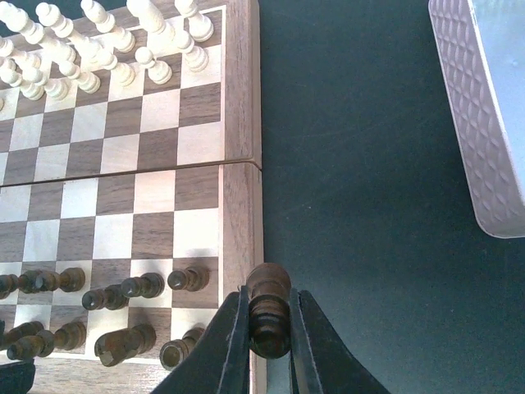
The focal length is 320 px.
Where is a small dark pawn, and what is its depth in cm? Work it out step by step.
Location: (194, 278)
Edges: (188, 268), (188, 290)
Span in the image = 290 − 268 = 22 px
Actual span ≈ 1.3 cm
Depth = focal length × actual span ÷ span in the image = 320 × 1.3 ÷ 22 = 18.9 cm
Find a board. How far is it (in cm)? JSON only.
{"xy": [141, 126], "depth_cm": 22.8}
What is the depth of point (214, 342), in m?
0.063
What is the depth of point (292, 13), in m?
0.246
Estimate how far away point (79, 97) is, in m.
0.250
